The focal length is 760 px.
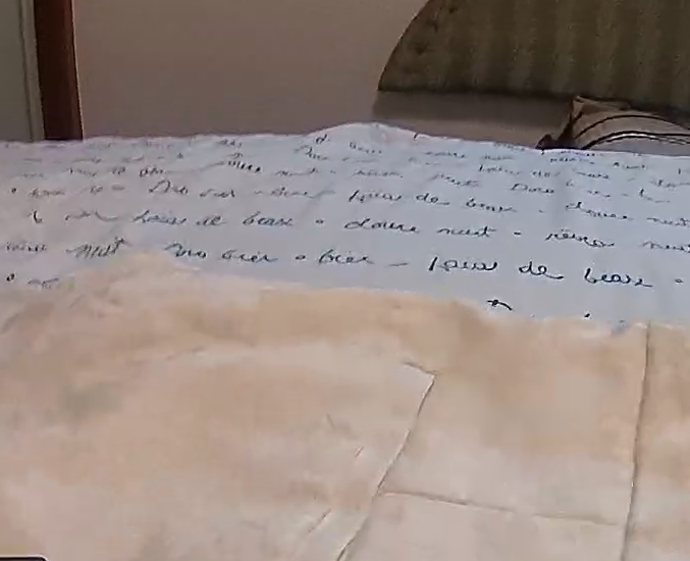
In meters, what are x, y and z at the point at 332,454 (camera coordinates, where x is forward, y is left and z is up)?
(0.213, 0.004, -0.049)

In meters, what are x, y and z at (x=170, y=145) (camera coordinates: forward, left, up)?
(0.796, 0.185, 0.149)

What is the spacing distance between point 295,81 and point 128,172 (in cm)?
98.6

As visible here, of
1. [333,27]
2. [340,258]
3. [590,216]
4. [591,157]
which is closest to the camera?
[340,258]

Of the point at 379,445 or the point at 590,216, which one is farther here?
the point at 590,216

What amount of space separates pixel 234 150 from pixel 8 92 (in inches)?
44.22

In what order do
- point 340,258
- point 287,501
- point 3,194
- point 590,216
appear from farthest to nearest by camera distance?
point 3,194 > point 590,216 > point 340,258 > point 287,501

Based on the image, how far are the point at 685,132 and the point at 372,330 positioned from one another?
106.1 cm

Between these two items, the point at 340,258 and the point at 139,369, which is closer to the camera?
the point at 139,369

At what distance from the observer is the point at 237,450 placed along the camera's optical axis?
0.705 ft

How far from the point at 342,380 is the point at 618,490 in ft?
0.30

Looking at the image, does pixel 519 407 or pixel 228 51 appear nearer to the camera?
pixel 519 407

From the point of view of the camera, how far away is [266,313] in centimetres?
25.7

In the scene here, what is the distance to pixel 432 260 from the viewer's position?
16.60 inches

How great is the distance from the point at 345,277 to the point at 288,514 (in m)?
0.21

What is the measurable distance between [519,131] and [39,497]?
4.614 ft

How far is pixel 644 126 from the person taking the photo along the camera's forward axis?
1.13 metres

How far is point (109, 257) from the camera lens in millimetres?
453

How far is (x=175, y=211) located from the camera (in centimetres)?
53.6

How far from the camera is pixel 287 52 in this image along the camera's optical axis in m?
1.58

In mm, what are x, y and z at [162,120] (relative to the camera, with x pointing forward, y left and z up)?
(1706, 418, 379)

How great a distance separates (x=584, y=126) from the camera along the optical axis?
1.21 metres

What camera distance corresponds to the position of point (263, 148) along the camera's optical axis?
71.8 centimetres
